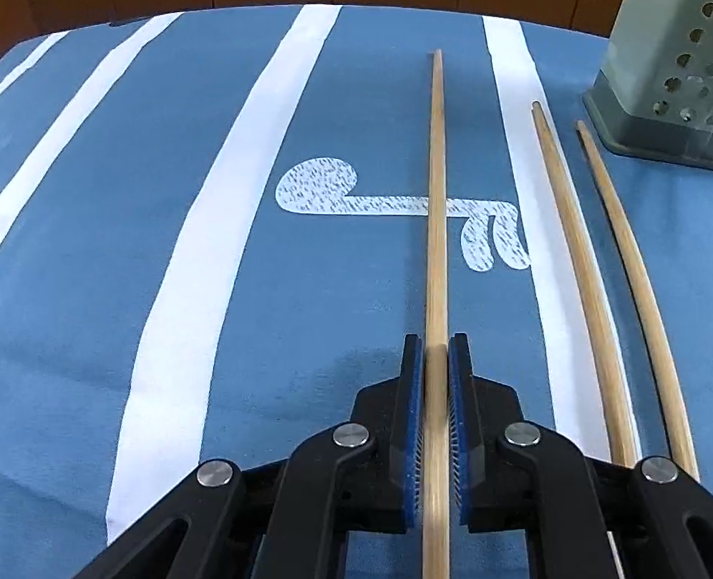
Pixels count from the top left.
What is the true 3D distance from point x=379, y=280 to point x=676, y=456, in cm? Approximately 11 centimeters.
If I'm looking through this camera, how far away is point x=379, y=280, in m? Close to 0.15 meters.
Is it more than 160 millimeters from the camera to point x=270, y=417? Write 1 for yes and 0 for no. 0
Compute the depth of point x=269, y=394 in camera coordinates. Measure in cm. 13 centimeters from the camera.
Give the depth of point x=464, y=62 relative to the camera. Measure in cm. About 23 centimeters.
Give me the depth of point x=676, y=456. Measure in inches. It's roughly 4 inches from the lens.
